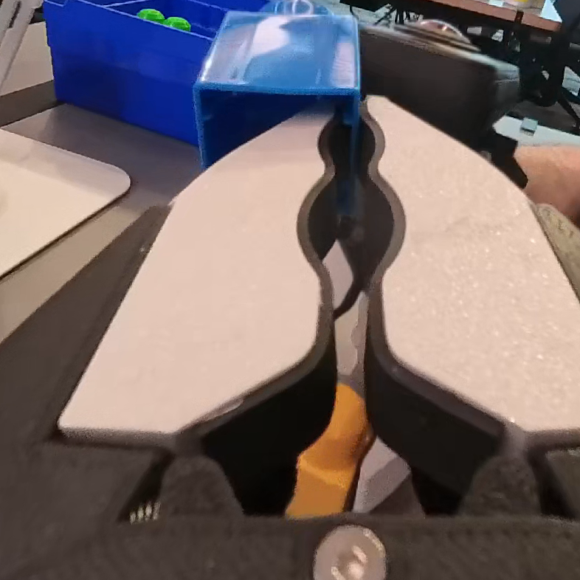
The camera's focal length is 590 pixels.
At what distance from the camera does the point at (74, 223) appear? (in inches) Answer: 15.7 in
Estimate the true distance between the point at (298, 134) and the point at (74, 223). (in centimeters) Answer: 32.3 cm
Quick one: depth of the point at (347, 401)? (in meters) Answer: 0.237 m
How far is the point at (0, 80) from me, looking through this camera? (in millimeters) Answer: 404 mm
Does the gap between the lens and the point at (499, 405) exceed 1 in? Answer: Yes
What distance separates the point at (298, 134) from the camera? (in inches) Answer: 4.3 in
